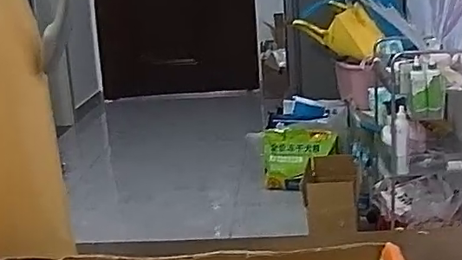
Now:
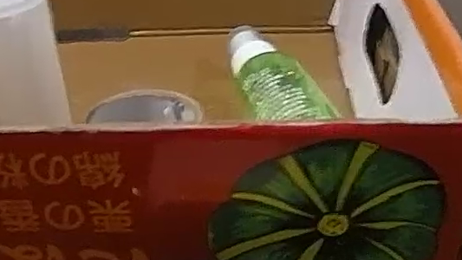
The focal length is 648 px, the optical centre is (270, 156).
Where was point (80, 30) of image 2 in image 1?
out of view
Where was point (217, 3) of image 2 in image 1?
out of view
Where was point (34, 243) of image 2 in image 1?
out of view
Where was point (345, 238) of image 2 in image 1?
out of view
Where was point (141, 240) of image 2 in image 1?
out of view
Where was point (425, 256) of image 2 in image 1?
out of view
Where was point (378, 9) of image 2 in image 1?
out of view
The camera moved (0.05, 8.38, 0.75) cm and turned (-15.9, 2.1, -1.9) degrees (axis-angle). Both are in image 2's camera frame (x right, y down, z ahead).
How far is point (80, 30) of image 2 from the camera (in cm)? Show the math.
Match in image 1: out of view, so can't triangulate
Depth by eye ≈ 36.4 cm
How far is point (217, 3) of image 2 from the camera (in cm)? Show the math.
Match in image 1: out of view, so can't triangulate
Depth by eye ≈ 35.8 cm
